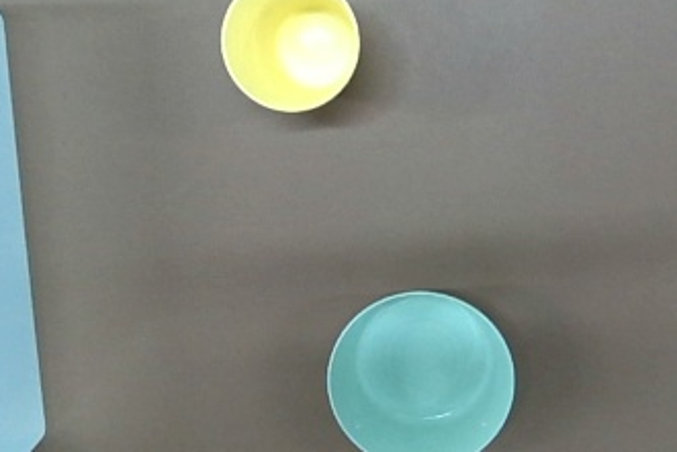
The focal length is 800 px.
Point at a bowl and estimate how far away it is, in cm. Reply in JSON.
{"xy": [420, 375], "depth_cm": 54.6}
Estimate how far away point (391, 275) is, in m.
0.54
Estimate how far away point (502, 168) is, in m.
0.53
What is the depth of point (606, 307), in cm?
54.0
